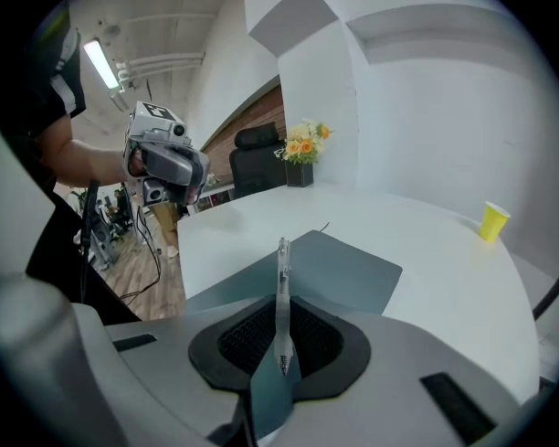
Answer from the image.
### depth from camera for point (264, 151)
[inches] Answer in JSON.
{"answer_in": 35.0}

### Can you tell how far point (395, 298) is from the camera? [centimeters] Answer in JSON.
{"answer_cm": 10.5}

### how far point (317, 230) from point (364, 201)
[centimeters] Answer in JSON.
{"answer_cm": 22.8}

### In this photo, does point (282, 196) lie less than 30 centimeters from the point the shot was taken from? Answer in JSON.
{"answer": false}

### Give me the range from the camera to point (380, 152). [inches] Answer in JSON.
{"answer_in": 16.9}

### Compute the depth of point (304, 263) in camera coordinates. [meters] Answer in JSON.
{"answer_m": 0.168}

